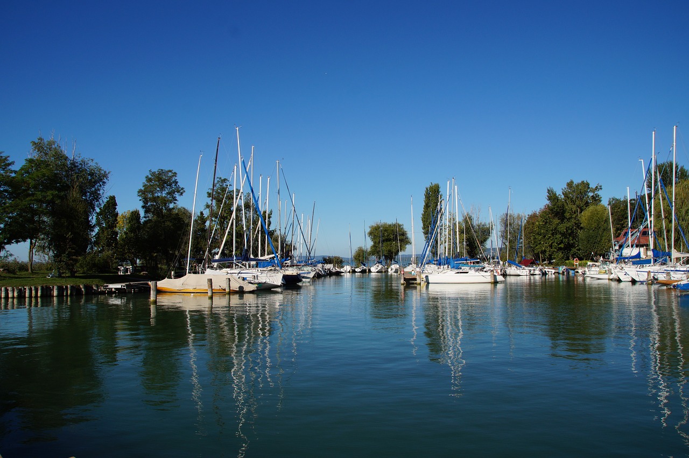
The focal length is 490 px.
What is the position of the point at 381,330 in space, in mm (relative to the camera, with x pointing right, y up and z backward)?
(1838, -4971, -24031)

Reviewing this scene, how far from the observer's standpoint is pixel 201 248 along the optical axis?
3125 inches

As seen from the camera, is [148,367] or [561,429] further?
[148,367]

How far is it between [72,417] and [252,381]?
15.1 ft

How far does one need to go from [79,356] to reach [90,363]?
153 centimetres

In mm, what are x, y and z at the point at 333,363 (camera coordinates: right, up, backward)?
(-370, -4509, -16391)

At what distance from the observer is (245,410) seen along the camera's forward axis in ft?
37.7

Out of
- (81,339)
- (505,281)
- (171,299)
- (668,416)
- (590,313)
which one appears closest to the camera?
(668,416)

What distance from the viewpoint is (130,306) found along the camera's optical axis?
36.9 metres

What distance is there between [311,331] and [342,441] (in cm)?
1412

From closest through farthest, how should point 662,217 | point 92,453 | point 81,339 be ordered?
point 92,453 → point 81,339 → point 662,217

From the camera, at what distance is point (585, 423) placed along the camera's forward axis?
10539mm

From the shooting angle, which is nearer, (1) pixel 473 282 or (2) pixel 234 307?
(2) pixel 234 307

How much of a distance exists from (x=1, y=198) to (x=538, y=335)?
171 feet

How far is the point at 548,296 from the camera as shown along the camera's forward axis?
41.7 metres

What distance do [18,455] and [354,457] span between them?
6.27 m

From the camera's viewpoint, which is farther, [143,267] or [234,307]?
[143,267]

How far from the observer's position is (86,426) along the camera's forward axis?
10.6 meters

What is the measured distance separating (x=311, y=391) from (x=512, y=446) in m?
5.50

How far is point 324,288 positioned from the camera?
6009cm

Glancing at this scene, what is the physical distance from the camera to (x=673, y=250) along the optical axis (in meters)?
51.9

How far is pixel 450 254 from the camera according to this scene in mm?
74438

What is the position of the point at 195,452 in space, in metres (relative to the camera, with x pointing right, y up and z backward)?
(-2.79, -4.19, -9.18)
